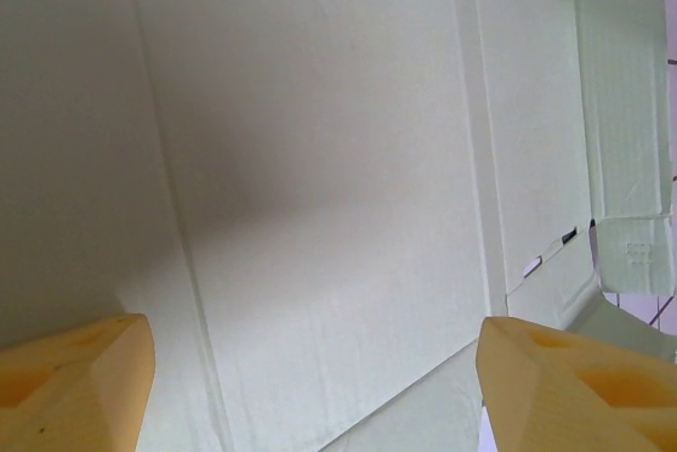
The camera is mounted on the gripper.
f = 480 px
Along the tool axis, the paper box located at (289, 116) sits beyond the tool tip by 4.7 cm.
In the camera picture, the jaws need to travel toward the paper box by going up.
